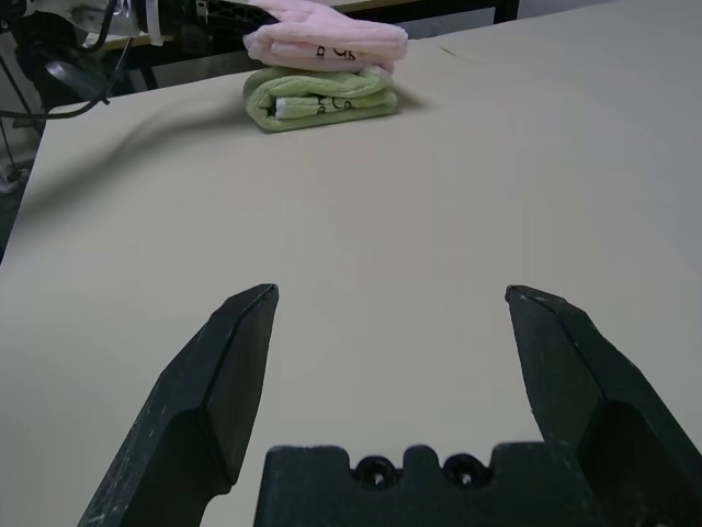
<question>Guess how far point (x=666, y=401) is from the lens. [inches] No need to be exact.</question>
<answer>Approximately 8 inches.</answer>
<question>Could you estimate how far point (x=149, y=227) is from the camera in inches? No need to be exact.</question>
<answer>Approximately 14 inches.</answer>
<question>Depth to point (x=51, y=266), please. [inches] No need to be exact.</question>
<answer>Approximately 13 inches.</answer>
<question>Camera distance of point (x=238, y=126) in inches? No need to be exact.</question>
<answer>Approximately 20 inches.</answer>
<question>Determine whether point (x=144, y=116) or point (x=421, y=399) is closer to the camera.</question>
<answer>Point (x=421, y=399).</answer>
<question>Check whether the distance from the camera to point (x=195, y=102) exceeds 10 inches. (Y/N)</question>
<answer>Y.</answer>
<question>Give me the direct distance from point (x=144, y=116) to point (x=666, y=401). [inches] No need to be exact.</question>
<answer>Approximately 24 inches.</answer>
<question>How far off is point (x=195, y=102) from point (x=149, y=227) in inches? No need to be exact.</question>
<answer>Approximately 12 inches.</answer>
